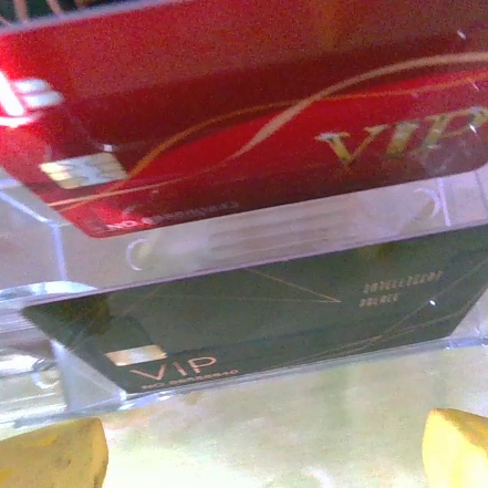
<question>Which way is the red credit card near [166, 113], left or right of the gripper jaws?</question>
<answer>Left.</answer>
